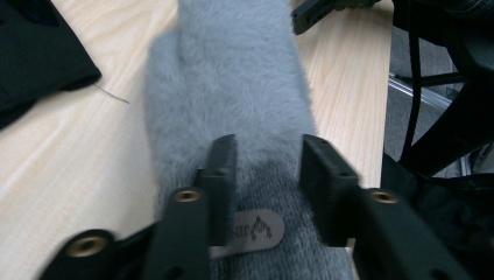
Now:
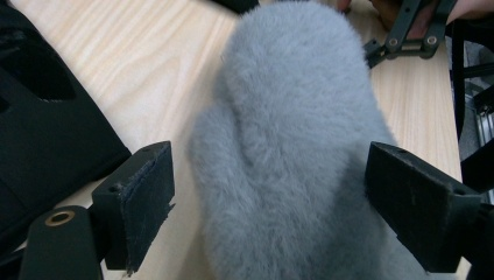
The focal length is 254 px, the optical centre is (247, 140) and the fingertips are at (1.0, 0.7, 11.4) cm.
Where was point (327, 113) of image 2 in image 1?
[243, 27]
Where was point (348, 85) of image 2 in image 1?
[265, 13]
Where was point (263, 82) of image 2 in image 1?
[200, 5]
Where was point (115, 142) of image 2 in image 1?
[88, 63]
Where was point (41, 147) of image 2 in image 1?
[27, 57]
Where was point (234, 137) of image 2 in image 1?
[176, 45]
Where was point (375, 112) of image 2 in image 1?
[285, 34]
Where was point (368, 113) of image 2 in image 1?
[278, 33]
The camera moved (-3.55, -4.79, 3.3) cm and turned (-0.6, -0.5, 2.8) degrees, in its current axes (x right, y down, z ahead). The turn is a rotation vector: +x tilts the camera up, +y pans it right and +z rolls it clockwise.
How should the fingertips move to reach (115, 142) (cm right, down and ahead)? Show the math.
Same point in image 1: (88, 63)
Lens distortion: small
With the camera's turn undone = (88, 63) rotated by (0.6, 0.5, -2.8) degrees = (87, 68)
Shift in y = 68 - 142 = -74 px
Pixels from centre = 68 - 140 = -72 px
Depth = (focal length × move down - pixels from centre × move ahead) / shift = (254 × (-4.79) - (-72) × 3.3) / (-74) = (-1216.66 - (-237.6)) / (-74) = -979.06 / (-74) = 13.2 cm
Right of the camera = (x - centre x) × depth / focal length = (115 - 247) × 13.2 / 254 = -6.9 cm
Down from the camera = (y - centre y) × depth / focal length = (142 - 140) × 13.2 / 254 = 0.1 cm
Offset = (right, down, depth) - fingertips = (-6.9, 0.1, 13.2) - (1.0, 0.7, 11.4) = (-7.9, -0.6, 1.8) cm
Between the fingers? no
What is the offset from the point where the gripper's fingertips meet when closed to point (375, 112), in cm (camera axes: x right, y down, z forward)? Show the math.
Same point in image 1: (285, 34)
Lens distortion: small
With the camera's turn undone = (285, 34) rotated by (0.6, 0.5, -2.8) degrees = (282, 29)
Shift in x = 282 - 375 = -93 px
Pixels from centre = 282 - 247 = 35 px
Depth = (focal length × move right - pixels from centre × move ahead) / shift = (254 × (-3.55) - 35 × 3.3) / (-93) = (-901.7 - 115.5) / (-93) = -1017.2 / (-93) = 10.9 cm
Right of the camera = (x - centre x) × depth / focal length = (375 - 247) × 10.9 / 254 = 5.5 cm
Down from the camera = (y - centre y) × depth / focal length = (112 - 140) × 10.9 / 254 = -1.2 cm
Offset = (right, down, depth) - fingertips = (5.5, -1.2, 10.9) - (1.0, 0.7, 11.4) = (4.5, -1.9, -0.5) cm
Between the fingers? no
